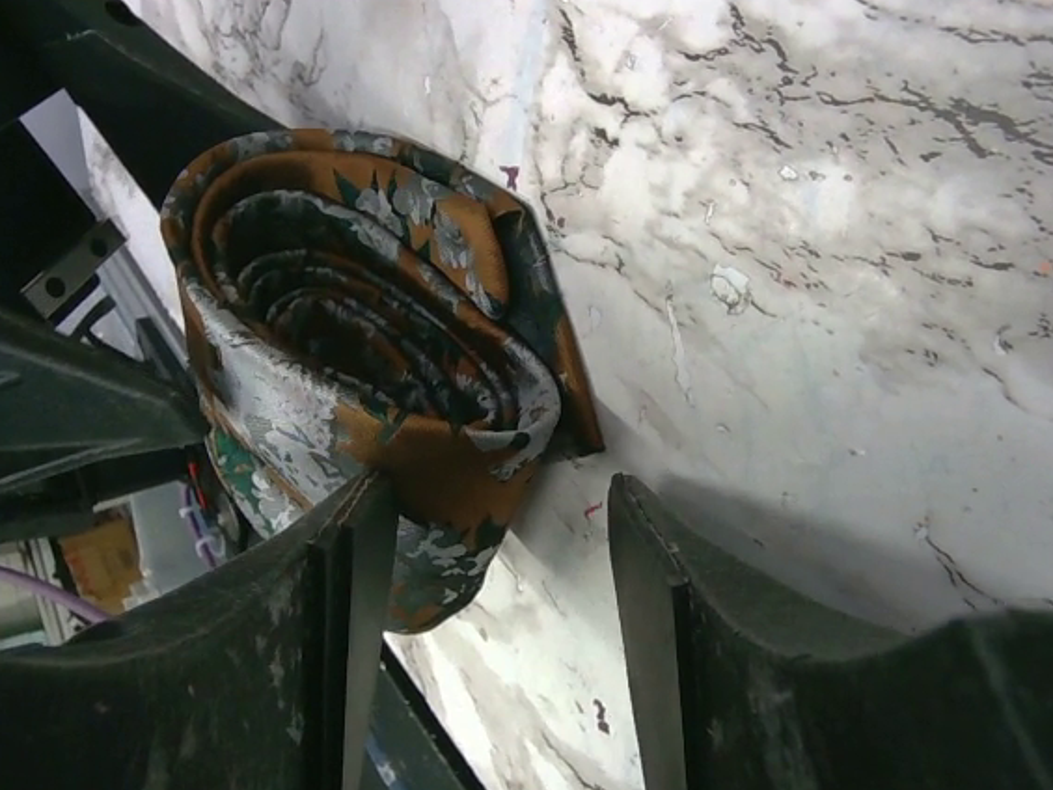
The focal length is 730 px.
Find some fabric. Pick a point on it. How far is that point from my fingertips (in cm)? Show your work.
Where the fingertips would meet: at (497, 490), depth ~ 14.9 cm
Fabric: at (377, 323), depth ~ 17.7 cm
Ahead = object depth - fingertip depth = 17.7 - 14.9 = 2.8 cm
Right of the fingertips ~ -3.0 cm
Down from the fingertips ~ -3.7 cm
Total distance = sqrt(ahead**2 + right**2 + down**2) = sqrt(2.8**2 + (-3.0)**2 + (-3.7)**2) = 5.5 cm
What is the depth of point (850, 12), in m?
0.10
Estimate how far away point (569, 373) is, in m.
0.16
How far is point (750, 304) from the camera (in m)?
0.12
